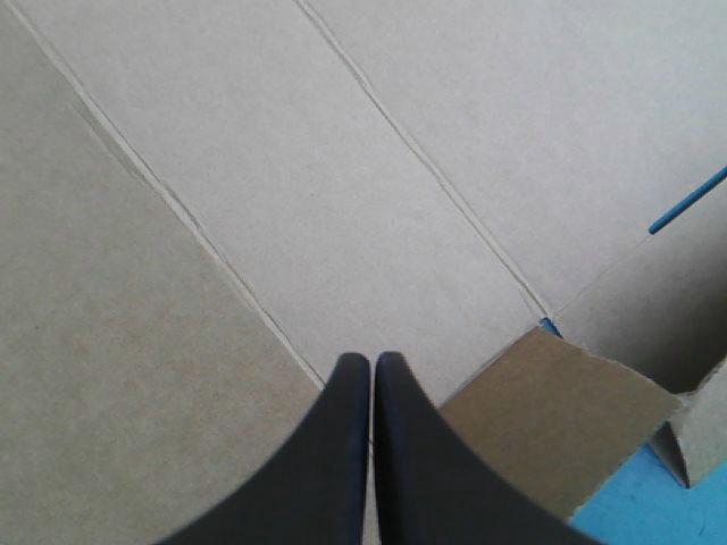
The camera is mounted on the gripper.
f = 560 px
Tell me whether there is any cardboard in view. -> Yes, there is cardboard in view.
Tell me which of point column 519, row 355 and point column 203, row 526 is more distant from the lens. -> point column 519, row 355
how far the point seen at column 342, row 170 from point column 203, row 526
In centimeters, please. -> 20.3cm
How far does the camera sit from the point seen at column 342, row 170 (centimeters)? -> 25.5cm
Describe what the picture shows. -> A close view of a large piece of grey-brown cardboard with fold lines and flaps over a blue surface, with the dark tips of a gripper at the bottom.
In this photo, does point column 258, row 243 lie less than 50cm from the point the shot was taken from? -> yes
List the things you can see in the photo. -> I can see creased cardboard with flaps, a blue surface, a thin blue strip and two dark gripper fingers.
